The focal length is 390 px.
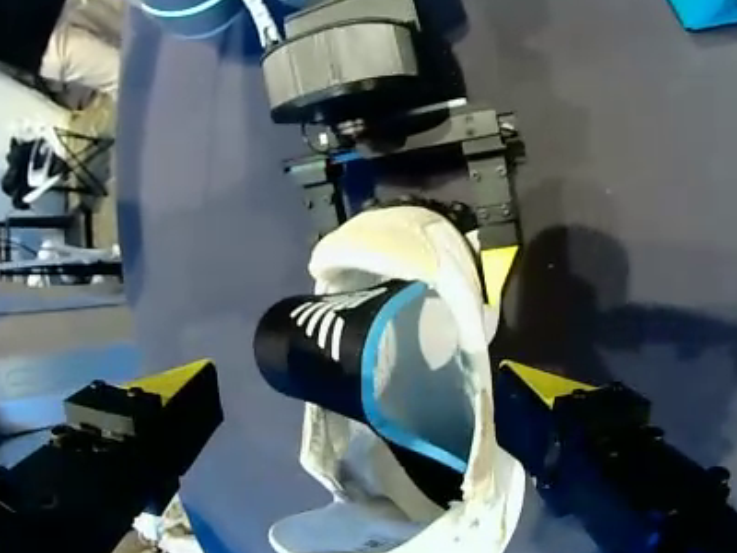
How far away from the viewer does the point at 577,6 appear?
19.1cm

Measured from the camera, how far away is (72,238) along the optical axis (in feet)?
6.725

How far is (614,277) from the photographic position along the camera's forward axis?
20.6 cm

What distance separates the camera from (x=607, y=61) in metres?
0.190

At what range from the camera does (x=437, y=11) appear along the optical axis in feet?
0.778

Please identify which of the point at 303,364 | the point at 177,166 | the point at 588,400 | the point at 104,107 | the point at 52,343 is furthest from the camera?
the point at 104,107

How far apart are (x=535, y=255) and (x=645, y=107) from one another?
4.87 inches

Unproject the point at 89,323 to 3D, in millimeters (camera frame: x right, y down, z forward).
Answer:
(-572, 117, 650)

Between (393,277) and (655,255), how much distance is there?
0.557 ft

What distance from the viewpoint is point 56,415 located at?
536 mm

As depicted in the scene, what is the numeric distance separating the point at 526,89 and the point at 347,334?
0.197 metres

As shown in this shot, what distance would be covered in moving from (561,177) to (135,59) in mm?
567

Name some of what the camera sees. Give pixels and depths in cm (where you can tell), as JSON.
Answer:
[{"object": "shoe", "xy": [417, 513]}, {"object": "curled black insole", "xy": [325, 347], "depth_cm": 13.8}]

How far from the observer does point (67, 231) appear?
2089mm

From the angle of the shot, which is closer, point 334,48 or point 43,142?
point 334,48

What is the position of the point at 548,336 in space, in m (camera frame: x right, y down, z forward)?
(0.114, 0.041, 0.228)

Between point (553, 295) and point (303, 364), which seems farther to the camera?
point (553, 295)

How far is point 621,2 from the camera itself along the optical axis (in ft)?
0.573
